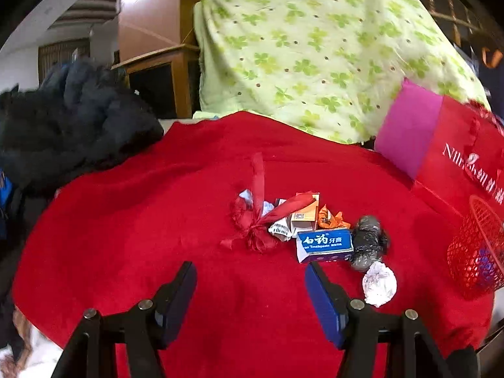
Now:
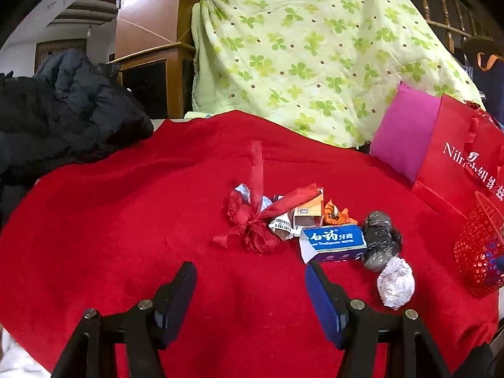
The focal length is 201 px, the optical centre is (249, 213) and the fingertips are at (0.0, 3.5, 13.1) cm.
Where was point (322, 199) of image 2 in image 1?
[317, 204]
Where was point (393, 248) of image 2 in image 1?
[378, 252]
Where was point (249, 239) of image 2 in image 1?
[252, 242]
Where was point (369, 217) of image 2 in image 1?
[360, 221]
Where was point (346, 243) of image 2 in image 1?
[335, 246]
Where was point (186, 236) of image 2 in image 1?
[192, 239]
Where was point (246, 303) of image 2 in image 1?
[246, 302]
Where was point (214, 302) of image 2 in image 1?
[217, 302]
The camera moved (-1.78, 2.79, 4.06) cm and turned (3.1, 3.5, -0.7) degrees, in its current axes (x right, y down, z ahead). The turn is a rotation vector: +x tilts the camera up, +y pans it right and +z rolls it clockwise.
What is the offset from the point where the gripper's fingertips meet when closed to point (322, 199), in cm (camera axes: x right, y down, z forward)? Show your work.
Match in image 1: (317, 204)
Lens distortion: small
Without the rotation = (317, 204) rotated by (-3.1, -3.5, 0.7) degrees = (304, 216)
Disparity in x = 304 − 322 = -18 px
Pixels from centre = 304 − 249 = 55 px
Depth = (focal length × move right − pixels from centre × move ahead) ÷ disparity = (201 × (-1.78) − 55 × 4.06) ÷ (-18) = (-357.78 − 223.3) ÷ (-18) = -581.08 ÷ (-18) = 32.3 cm
Right of the camera ≈ 12.3 cm
Down from the camera ≈ -2.5 cm
From the fingertips = (right, down, depth) − fingertips = (12.3, -2.5, 32.3) − (0.0, 3.5, 13.1) = (12.3, -6.0, 19.2) cm
Is that point where the fingertips would close? no
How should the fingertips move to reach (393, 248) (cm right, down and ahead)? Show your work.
Match in image 1: (378, 252)
Lens distortion: too large to triangulate
Depth ≈ 22.1 cm
Right of the camera ≈ 19.8 cm
Down from the camera ≈ 4.7 cm
From the fingertips = (right, down, depth) − fingertips = (19.8, 4.7, 22.1) − (0.0, 3.5, 13.1) = (19.8, 1.2, 9.0) cm
Is that point where the fingertips would close? no
